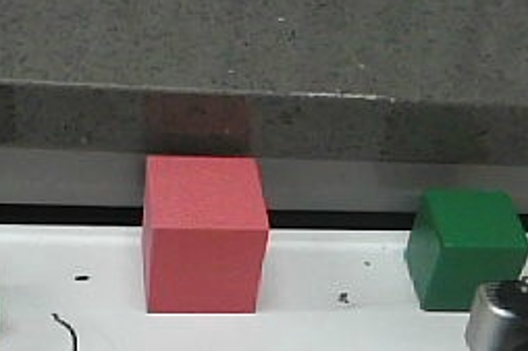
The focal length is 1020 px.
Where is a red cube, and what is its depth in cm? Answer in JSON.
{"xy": [204, 208], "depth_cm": 51.6}
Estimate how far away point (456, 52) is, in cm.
58.5
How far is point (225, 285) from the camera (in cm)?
53.4
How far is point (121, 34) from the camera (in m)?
0.562
